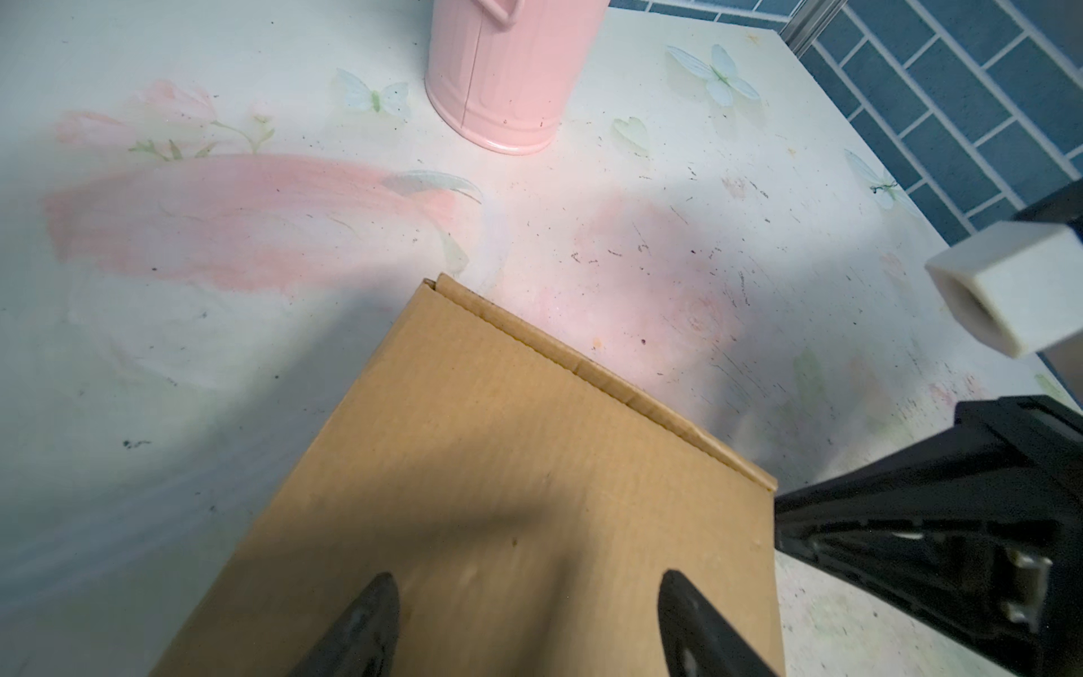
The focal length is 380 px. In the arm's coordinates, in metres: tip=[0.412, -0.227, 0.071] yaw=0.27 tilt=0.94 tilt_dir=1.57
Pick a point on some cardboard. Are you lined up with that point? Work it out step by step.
Cardboard: pixel (494, 475)
Going straight down, the gripper lands at: (511, 588)
Error right in the picture ≈ -0.006 m
Error up in the picture ≈ 0.028 m
Picture right, in the arm's axes = (cos(yaw), sin(yaw)) = (cos(0.27), sin(0.27)) = (0.964, 0.267)
Picture up, in the arm's axes = (-sin(yaw), cos(yaw)) = (-0.267, 0.964)
Move = error right × picture right + error up × picture up = -0.006 × (0.964, 0.267) + 0.028 × (-0.267, 0.964) = (-0.013, 0.025) m
Goal = tip + move = (0.412, -0.227) + (-0.013, 0.025) = (0.399, -0.202) m
Length of the move = √((-0.013)² + 0.025²) = 0.028 m
Lined up (within 0.02 m)? 0.028 ≥ 0.02, so no
